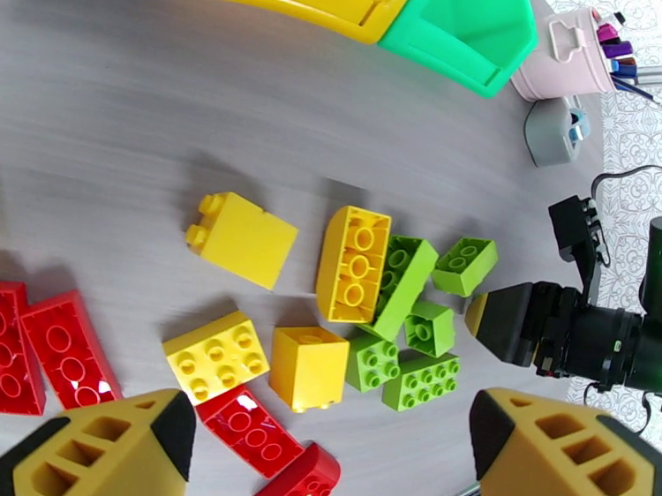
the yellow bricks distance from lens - 172 mm
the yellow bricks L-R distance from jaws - Left: 53 mm
